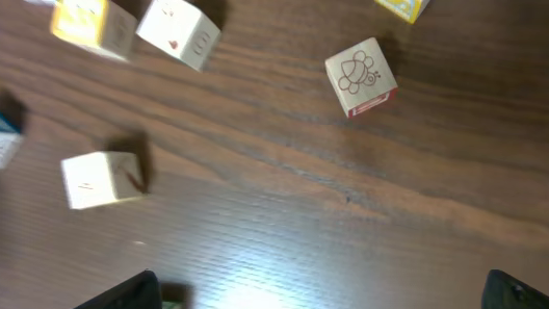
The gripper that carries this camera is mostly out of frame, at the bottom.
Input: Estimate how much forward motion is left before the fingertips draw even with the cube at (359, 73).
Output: 115 mm
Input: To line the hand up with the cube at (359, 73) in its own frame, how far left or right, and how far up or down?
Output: right: 22 mm and up: 47 mm
